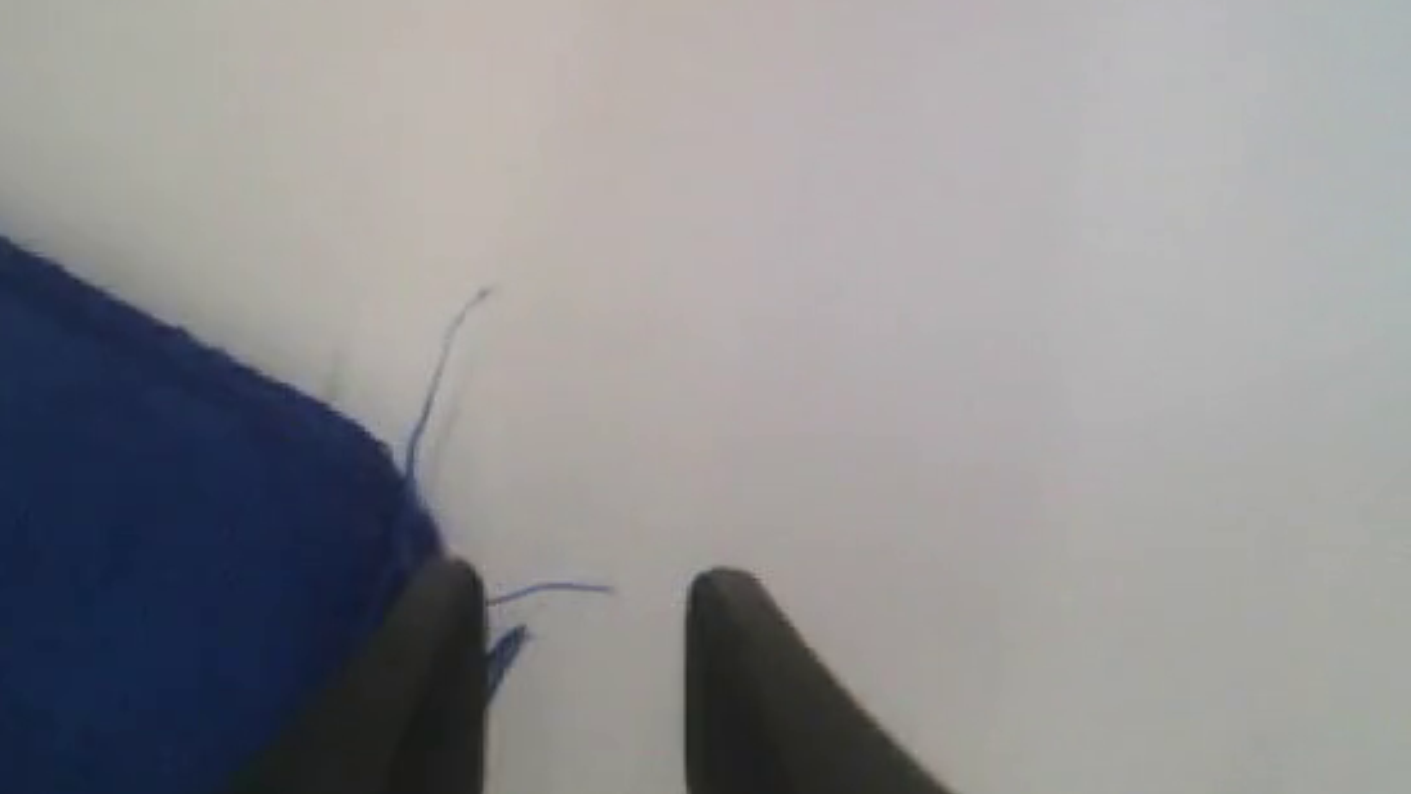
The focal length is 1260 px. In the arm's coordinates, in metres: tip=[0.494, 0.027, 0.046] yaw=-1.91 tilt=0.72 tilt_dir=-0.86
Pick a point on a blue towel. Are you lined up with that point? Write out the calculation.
Blue towel: at (78, 553)
Going straight down, the gripper lands at: (438, 660)
Error right in the picture ≈ -0.042 m
Error up in the picture ≈ 0.011 m
Picture right, in the arm's axes = (cos(yaw), sin(yaw)) = (cos(-1.91), sin(-1.91)) = (-0.333, -0.943)
Picture up, in the arm's axes = (-sin(yaw), cos(yaw)) = (0.943, -0.333)
Move = error right · picture right + error up · picture up = -0.042 · (-0.333, -0.943) + 0.011 · (0.943, -0.333) = (0.024, 0.036) m
Target = tip + move = (0.494, 0.027) + (0.024, 0.036) = (0.518, 0.063) m
Distance to move = √(0.024² + 0.036²) = 0.043 m
Lined up (within 0.02 m)? 0.043 ≥ 0.02, so no
